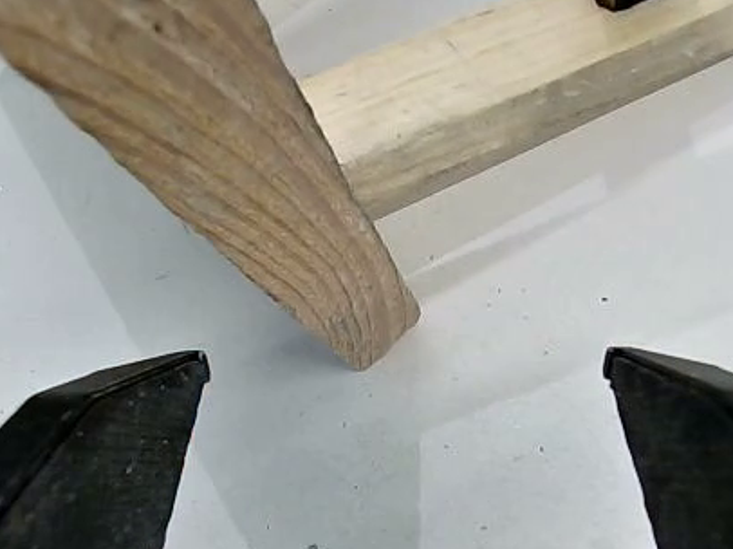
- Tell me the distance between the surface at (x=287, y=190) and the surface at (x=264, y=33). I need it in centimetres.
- 2.3 centimetres
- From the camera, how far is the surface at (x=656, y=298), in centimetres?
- 13.4 centimetres
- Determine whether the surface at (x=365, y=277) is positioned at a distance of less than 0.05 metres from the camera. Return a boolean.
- false
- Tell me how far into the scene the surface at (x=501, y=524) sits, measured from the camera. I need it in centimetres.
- 11.9 centimetres
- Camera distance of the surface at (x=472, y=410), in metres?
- 0.132 metres
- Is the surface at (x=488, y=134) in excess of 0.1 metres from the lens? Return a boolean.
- true
